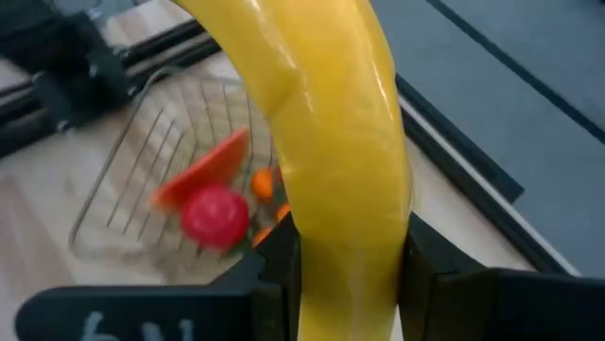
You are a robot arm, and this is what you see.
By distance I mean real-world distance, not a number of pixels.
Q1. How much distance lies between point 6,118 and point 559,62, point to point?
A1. Roughly 2.27 m

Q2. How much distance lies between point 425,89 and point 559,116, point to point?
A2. Roughly 0.68 m

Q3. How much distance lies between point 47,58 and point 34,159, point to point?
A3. Roughly 0.16 m

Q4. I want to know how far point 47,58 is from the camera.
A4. Roughly 0.36 m

